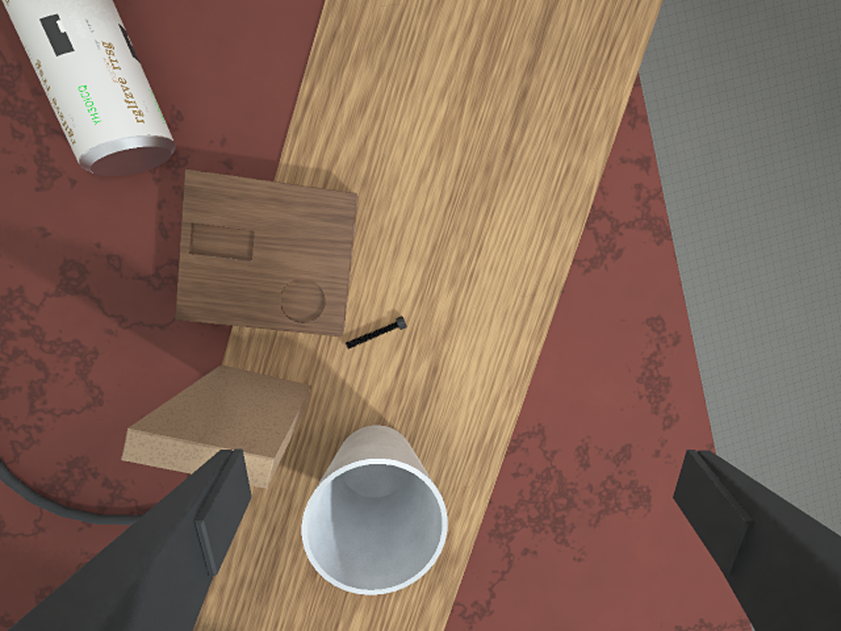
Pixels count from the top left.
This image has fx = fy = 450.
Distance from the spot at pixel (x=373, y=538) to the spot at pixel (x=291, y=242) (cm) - 20.2 cm
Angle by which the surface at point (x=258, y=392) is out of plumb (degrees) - 0°
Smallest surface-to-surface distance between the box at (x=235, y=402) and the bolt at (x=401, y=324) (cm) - 3.8 cm
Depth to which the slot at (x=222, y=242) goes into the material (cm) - 0.4 cm
